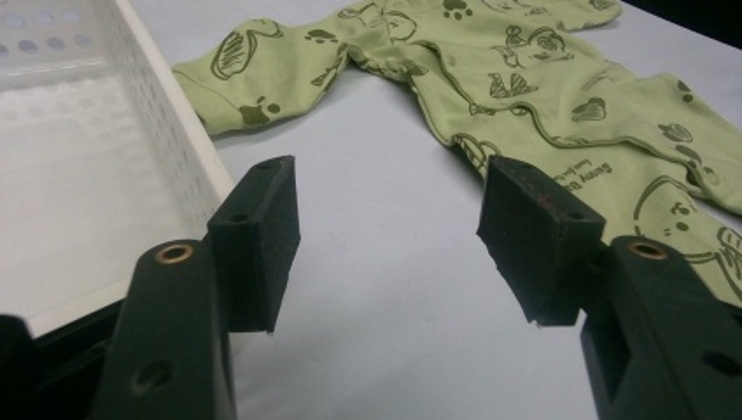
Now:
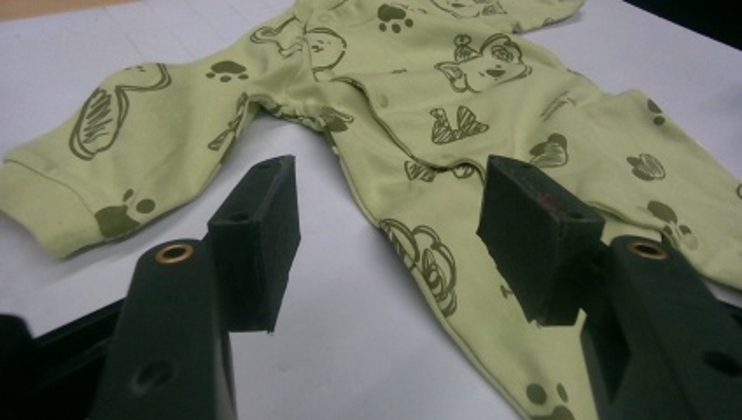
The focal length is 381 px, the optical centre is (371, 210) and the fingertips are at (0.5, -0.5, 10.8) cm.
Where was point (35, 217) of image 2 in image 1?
[199, 104]
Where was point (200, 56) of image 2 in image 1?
[298, 26]
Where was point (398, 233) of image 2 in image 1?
[468, 142]
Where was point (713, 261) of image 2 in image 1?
[732, 196]
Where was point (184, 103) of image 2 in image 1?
[292, 51]
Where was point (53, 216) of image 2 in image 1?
[210, 105]
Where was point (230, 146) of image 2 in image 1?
[331, 80]
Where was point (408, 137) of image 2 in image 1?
[471, 89]
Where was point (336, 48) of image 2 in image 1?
[408, 27]
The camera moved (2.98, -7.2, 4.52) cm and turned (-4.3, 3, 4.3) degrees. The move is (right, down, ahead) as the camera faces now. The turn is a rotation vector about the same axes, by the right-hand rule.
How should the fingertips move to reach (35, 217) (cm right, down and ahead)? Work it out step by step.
In image 1: (199, 104)
Lens distortion: small
With the camera's turn undone = (199, 104) rotated by (4.3, -3, -4.3) degrees = (161, 84)
Disparity in y = 84 - 217 = -133 px
Pixels from centre = 84 - 210 = -126 px
Depth = (focal length · move down - pixels from centre · move ahead) / disparity = (381 · (-7.2) - (-126) · 4.52) / (-133) = (-2743.2 - (-569.52)) / (-133) = -2173.68 / (-133) = 16.3 cm
Right of the camera = (x - centre x) · depth / focal length = (35 - 371) · 16.3 / 381 = -14.4 cm
Down from the camera = (y - centre y) · depth / focal length = (217 - 210) · 16.3 / 381 = 0.3 cm
From the fingertips = (right, down, depth) - fingertips = (-14.4, 0.3, 16.3) - (0.5, -0.5, 10.8) = (-14.9, 0.8, 5.5) cm
Between the fingers? no
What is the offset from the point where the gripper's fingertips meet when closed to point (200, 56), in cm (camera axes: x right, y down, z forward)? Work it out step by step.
In image 1: (298, 26)
Lens distortion: small
With the camera's turn undone = (298, 26) rotated by (4.3, -3, -4.3) degrees = (258, -6)
Disparity in y = -6 - 56 = -62 px
Pixels from centre = -6 - 210 = -216 px
Depth = (focal length · move down - pixels from centre · move ahead) / disparity = (381 · (-7.2) - (-216) · 4.52) / (-62) = (-2743.2 - (-976.32)) / (-62) = -1766.88 / (-62) = 28.5 cm
Right of the camera ≈ -12.9 cm
Down from the camera ≈ -11.5 cm
From the fingertips = (right, down, depth) - fingertips = (-12.9, -11.5, 28.5) - (0.5, -0.5, 10.8) = (-13.4, -11.0, 17.7) cm
Between the fingers? no
